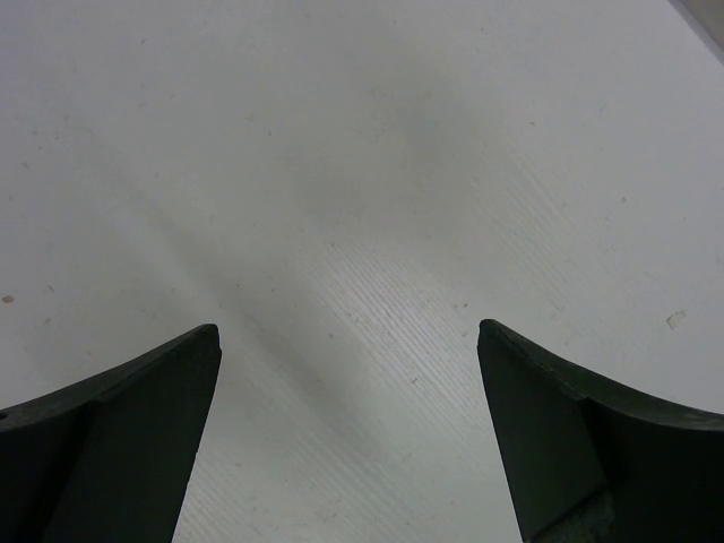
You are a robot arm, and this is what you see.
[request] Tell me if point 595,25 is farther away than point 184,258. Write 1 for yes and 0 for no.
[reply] 1
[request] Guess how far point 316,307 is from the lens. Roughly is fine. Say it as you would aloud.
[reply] twenty-eight centimetres
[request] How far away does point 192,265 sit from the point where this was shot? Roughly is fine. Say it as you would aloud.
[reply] twenty-seven centimetres
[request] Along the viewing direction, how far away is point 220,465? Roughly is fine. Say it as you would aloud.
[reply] twenty-six centimetres
